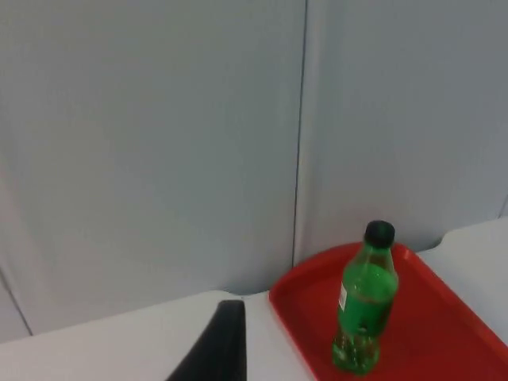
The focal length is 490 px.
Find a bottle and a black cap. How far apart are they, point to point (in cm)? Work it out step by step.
Bottle: at (369, 285), depth ≈ 53.9 cm
Black cap: at (379, 232), depth ≈ 50.7 cm
Gap in the image plane ≈ 6.1 cm
Depth gap = 53.9 - 50.7 = 3.2 cm
Distance = √(gap in the image plane² + depth gap²) = √(6.1² + 3.2²) = 6.9 cm
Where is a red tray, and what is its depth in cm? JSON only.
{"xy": [434, 339], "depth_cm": 68.7}
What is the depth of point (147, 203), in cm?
61.8
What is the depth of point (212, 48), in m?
0.52
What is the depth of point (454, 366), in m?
0.65
